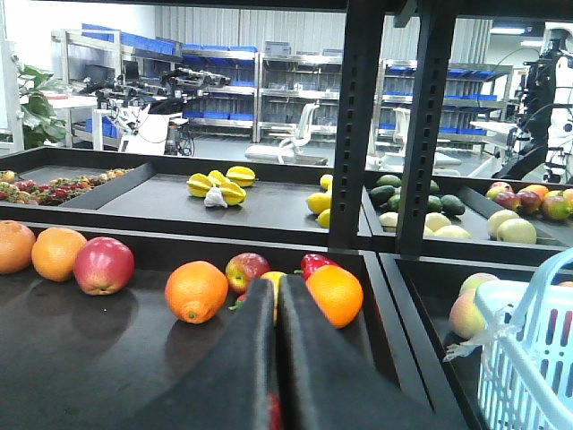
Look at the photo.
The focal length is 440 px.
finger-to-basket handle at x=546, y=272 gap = 35 cm.
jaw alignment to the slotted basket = 21 cm right, 20 cm down.
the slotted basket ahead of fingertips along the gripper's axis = 19 cm.
